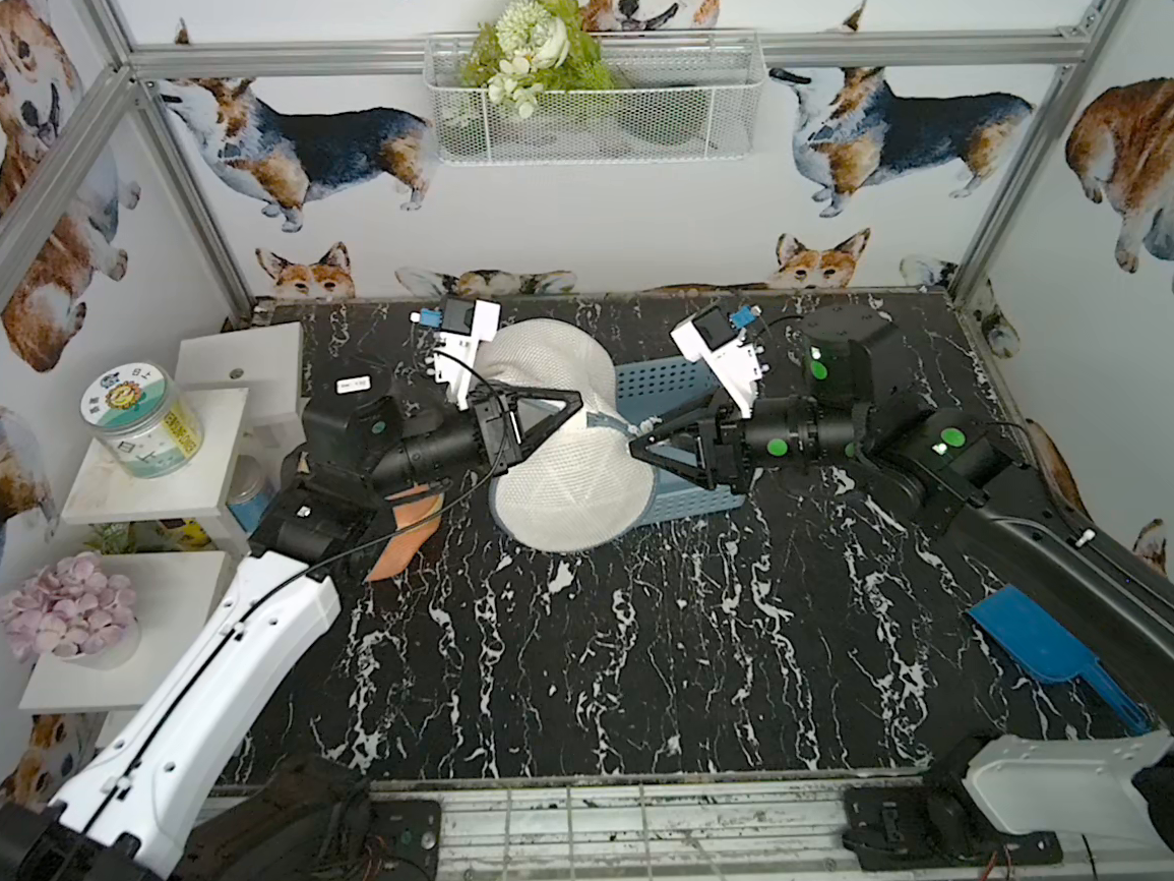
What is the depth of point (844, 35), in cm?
95.6
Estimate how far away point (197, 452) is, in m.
0.778
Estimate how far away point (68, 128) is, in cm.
83.5
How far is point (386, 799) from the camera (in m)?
0.784
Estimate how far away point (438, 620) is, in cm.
90.0
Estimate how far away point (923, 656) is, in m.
0.872
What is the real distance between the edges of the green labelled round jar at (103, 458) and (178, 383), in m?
0.099
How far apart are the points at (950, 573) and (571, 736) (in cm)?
49.9
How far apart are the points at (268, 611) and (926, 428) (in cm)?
46.5
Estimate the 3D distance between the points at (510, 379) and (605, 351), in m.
0.151
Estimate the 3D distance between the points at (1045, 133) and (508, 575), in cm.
92.5
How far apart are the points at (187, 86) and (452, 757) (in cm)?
87.5
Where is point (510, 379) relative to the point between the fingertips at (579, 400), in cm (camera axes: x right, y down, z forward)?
-5.9, -1.8, -1.5
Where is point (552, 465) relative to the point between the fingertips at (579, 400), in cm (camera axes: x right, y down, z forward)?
-2.4, 5.9, 1.4
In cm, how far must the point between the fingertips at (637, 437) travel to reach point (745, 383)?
11.1
